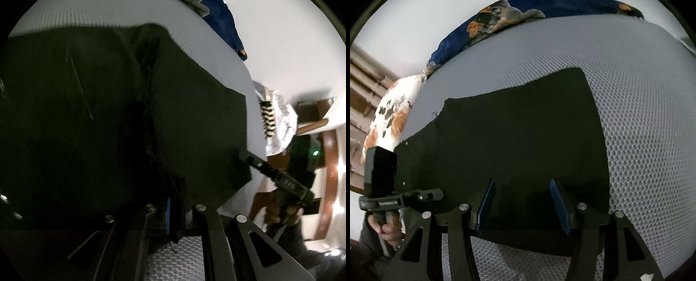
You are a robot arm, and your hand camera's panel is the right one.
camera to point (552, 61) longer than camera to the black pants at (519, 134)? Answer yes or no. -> Yes
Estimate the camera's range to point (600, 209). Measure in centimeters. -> Depth: 9.8 centimeters.
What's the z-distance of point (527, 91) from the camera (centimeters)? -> It's roughly 17.7 centimeters from the lens.
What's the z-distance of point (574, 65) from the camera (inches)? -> About 6.7 inches from the camera.
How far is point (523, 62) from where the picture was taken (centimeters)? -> 21.8 centimeters or so.
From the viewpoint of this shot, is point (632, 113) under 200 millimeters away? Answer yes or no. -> Yes
